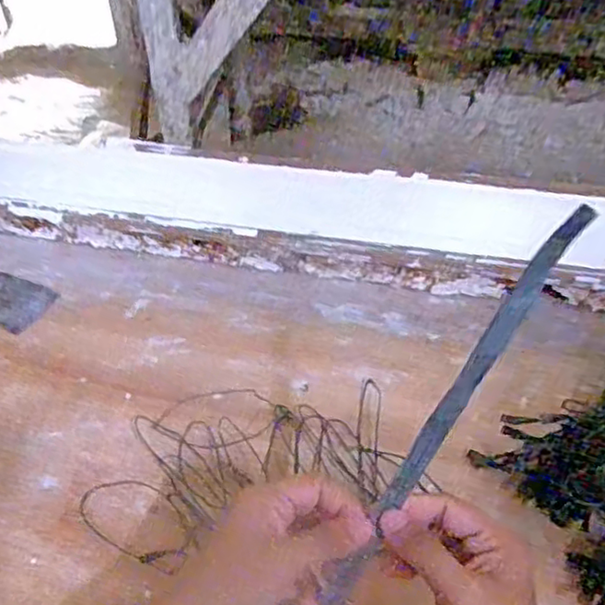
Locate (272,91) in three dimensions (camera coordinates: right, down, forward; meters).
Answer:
(-0.126, -0.681, 2.303)

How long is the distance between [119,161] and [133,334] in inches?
7.38

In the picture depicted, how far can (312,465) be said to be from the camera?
0.450 m

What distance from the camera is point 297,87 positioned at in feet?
7.681

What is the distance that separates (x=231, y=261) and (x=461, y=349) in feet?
0.717

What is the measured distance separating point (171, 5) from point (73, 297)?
0.989 meters

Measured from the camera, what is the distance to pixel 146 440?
45.9 centimetres

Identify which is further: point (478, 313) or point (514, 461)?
point (478, 313)

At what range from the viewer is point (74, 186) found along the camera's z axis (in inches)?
24.34

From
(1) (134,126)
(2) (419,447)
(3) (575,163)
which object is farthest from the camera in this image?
(3) (575,163)

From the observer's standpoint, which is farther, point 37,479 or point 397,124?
point 397,124

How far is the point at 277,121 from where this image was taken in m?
2.353

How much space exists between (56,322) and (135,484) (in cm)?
19.4

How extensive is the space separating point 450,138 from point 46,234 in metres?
2.012

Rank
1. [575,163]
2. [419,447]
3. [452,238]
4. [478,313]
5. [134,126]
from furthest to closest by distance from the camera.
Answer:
[575,163] > [134,126] > [452,238] > [478,313] > [419,447]

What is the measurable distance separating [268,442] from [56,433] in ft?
0.559

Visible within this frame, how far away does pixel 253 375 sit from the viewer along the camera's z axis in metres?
0.514

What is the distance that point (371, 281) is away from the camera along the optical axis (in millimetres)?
582

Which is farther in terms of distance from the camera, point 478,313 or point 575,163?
point 575,163

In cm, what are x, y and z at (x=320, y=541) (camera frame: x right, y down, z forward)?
(1.0, 12.7, 31.6)

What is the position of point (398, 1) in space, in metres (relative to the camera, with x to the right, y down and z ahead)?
(0.272, -0.910, 2.282)

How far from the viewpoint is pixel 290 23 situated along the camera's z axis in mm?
2259

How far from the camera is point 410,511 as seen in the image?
32.1 cm
